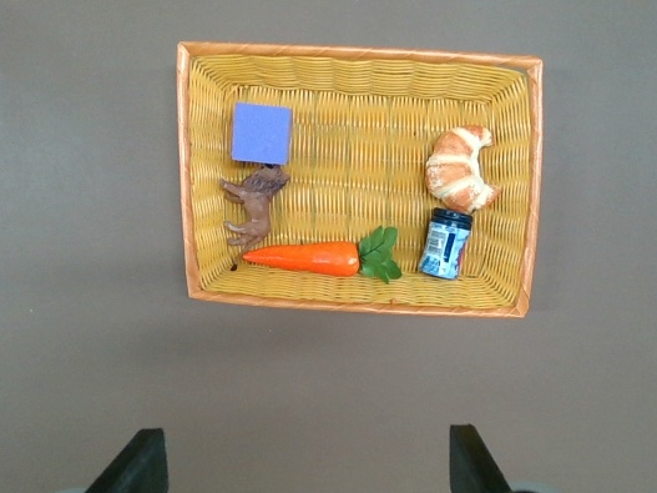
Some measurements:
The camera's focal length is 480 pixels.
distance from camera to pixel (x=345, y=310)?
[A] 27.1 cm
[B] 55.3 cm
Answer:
B
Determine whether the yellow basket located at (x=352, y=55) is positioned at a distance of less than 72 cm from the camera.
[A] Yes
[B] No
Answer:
A
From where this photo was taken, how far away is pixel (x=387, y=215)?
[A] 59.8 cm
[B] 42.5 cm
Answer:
A
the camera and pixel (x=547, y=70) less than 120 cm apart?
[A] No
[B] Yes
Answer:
B
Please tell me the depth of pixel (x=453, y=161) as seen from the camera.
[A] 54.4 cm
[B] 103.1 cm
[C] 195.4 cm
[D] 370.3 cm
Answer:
A
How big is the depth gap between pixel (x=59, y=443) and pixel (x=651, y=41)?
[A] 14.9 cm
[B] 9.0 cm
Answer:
B
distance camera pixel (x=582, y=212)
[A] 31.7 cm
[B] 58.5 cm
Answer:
B
